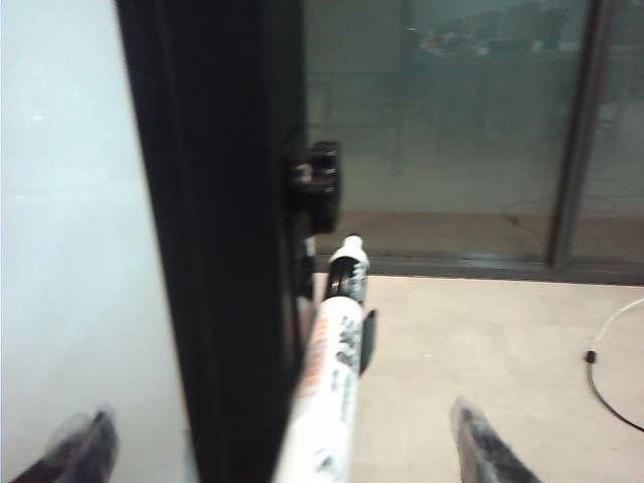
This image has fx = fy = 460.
Which is closer, the pen at (332, 373) or the black knob at (317, 185), to the gripper fingertips? Answer: the pen
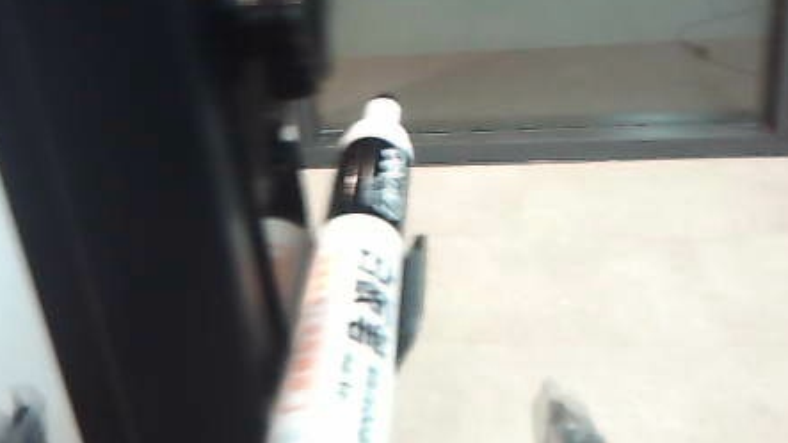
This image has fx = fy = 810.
Which is closer, the black clip at (271, 6) or the pen at (361, 338), to the gripper fingertips? Answer: the pen
